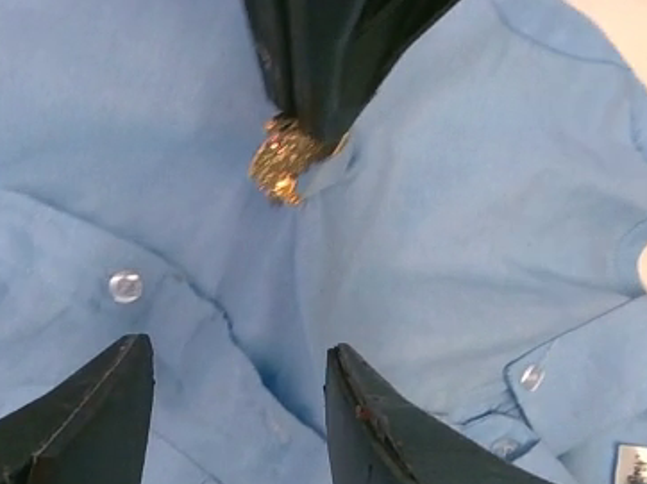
* **camera depth of the brooch at pixel (286, 161):** 7.0 inches
* **pixel (310, 329) z distance from camera:** 10.7 inches
* **pixel (601, 77) camera range:** 13.1 inches
* **camera-to-pixel (522, 97) distance:** 12.5 inches
* **pixel (217, 468) depth estimate:** 10.6 inches
* **pixel (317, 91) observed depth:** 6.0 inches
* **pixel (451, 209) z-depth:** 11.6 inches
